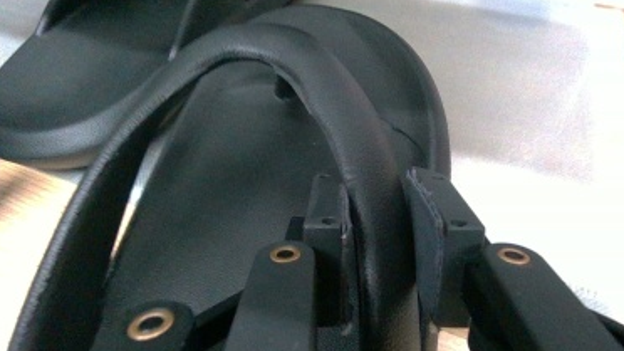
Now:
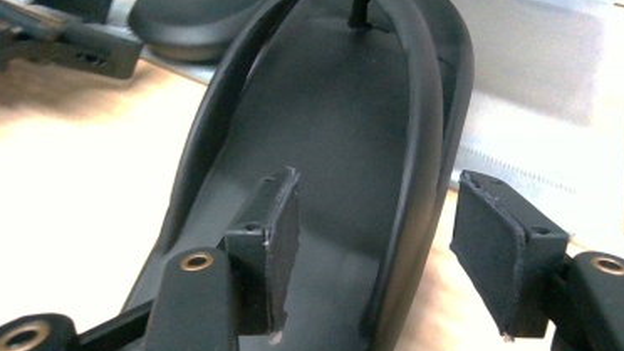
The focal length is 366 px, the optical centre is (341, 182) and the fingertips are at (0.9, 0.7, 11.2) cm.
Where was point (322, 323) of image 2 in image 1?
out of view
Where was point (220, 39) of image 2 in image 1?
[101, 139]
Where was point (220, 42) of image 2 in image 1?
[100, 144]
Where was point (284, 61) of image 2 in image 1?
[195, 154]
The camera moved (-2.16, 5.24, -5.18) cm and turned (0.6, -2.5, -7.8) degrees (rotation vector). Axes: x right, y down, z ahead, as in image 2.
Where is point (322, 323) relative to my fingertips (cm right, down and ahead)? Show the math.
Match in image 1: out of view, so can't triangulate
Depth by eye ≈ 12.1 cm
Right of the camera = (x - centre x) × depth / focal length = (322 - 341) × 12.1 / 366 = -0.6 cm
Down from the camera = (y - centre y) × depth / focal length = (323 - 182) × 12.1 / 366 = 4.7 cm
Offset = (right, down, depth) - fingertips = (-0.6, 4.7, 12.1) - (0.9, 0.7, 11.2) = (-1.5, 4.0, 0.9) cm
Would closing now pinch that exact spot? no
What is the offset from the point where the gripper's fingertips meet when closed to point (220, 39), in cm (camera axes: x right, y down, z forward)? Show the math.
Match in image 1: (101, 139)
Lens distortion: small
Without the rotation = (101, 139) rotated by (-0.6, 2.5, 7.8) degrees = (131, 114)
Shift in x = 131 - 220 = -89 px
Pixels from centre = 131 - 341 = -210 px
Depth = (focal length × move right - pixels from centre × move ahead) / shift = (366 × (-2.16) - (-210) × (-5.18)) / (-89) = (-790.56 - 1087.8) / (-89) = -1878.36 / (-89) = 21.1 cm
Right of the camera = (x - centre x) × depth / focal length = (220 - 341) × 21.1 / 366 = -7.0 cm
Down from the camera = (y - centre y) × depth / focal length = (39 - 182) × 21.1 / 366 = -8.2 cm
Offset = (right, down, depth) - fingertips = (-7.0, -8.2, 21.1) - (0.9, 0.7, 11.2) = (-7.9, -8.9, 9.9) cm
Would closing now pinch that exact spot? no
